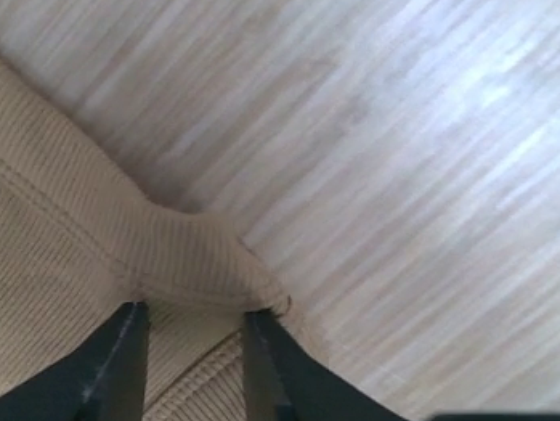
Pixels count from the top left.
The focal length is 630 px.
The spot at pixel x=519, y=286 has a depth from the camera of 15.5 centimetres.
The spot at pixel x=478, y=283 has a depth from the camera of 15.4 centimetres.
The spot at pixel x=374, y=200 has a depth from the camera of 14.9 centimetres.
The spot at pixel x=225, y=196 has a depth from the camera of 14.8 centimetres.
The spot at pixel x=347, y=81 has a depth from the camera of 14.2 centimetres.
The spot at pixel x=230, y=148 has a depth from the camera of 14.5 centimetres.
